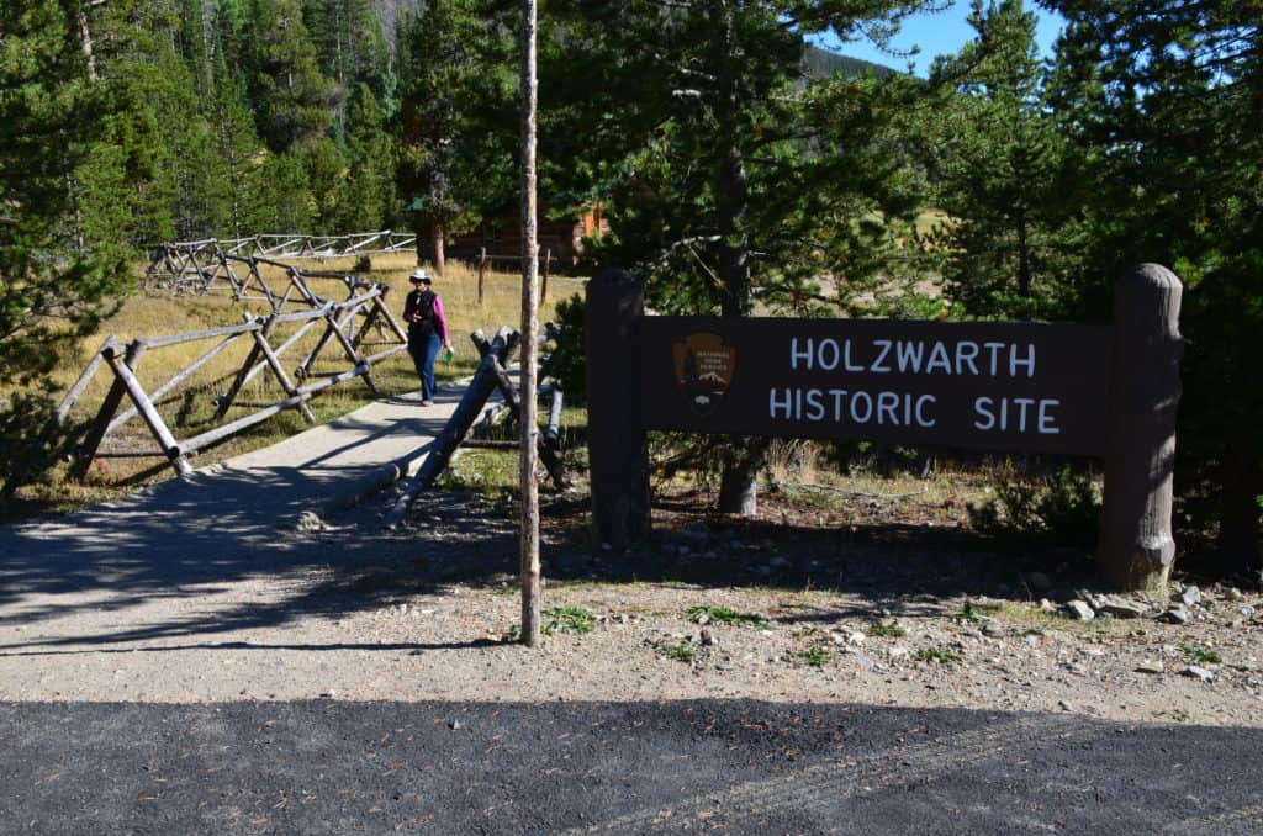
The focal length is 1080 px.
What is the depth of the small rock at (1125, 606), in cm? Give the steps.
Edges: (1097, 599), (1147, 614)
Real size ~ 32.7 cm
Size in pixels = sqrt((1147 - 1097)**2 + (614 - 599)**2) = 52 px
Distance from the camera = focal length * real size / size in pixels = 1080 * 32.7 / 52 = 679.2 cm
